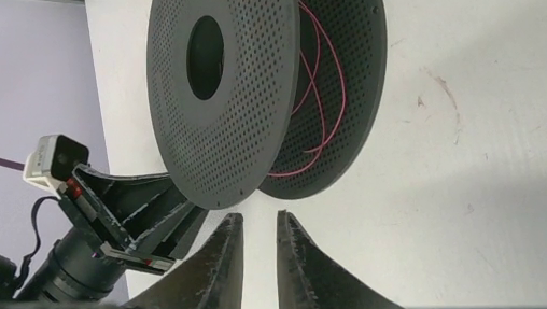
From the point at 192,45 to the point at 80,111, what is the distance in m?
0.554

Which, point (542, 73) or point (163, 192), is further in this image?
point (163, 192)

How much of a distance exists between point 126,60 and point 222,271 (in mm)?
596

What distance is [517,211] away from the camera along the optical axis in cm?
21.0

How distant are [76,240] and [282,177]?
172 mm

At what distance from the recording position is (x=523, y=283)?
0.686ft

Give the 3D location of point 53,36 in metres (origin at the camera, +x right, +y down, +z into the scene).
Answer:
(-0.394, -0.211, 0.803)

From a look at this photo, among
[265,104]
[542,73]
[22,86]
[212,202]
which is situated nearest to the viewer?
[542,73]

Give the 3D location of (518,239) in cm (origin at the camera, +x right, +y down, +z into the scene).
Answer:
(11.0, 3.8, 21.0)

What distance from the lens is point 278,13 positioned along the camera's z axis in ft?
0.780

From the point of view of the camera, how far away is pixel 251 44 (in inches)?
10.15

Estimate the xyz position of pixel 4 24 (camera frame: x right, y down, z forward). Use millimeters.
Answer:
(-459, -222, 764)

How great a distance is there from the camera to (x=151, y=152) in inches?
22.51

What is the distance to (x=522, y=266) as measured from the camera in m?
0.209

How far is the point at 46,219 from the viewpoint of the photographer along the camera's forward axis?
71.2 cm

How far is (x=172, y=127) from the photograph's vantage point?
13.79 inches

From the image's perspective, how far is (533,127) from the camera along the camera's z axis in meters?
0.203

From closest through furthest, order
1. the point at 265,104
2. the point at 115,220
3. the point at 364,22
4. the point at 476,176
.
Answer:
the point at 476,176
the point at 265,104
the point at 364,22
the point at 115,220

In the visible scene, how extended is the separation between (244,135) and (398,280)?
123mm

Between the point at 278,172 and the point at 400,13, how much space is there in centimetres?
14.6

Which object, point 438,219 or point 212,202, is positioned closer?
point 438,219

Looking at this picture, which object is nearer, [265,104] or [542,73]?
[542,73]

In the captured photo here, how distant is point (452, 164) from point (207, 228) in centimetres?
27.5
